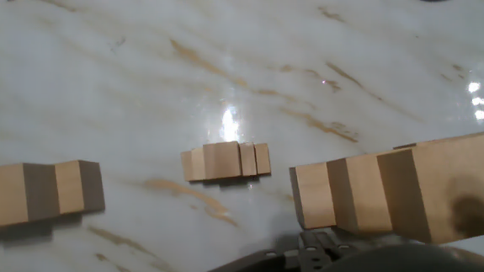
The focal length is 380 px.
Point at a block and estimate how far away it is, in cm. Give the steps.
Location: (81, 196)
Opposite edges: (77, 160), (82, 210)
Span in the image = √((82 − 77)² + (210 − 160)²) = 50 px
Real span ≈ 4.7 cm
Depth = focal length × real span / span in the image = 380 × 4.7 / 50 = 35.7 cm
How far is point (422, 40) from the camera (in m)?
0.418
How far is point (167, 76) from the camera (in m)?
0.413
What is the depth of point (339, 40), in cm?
41.8
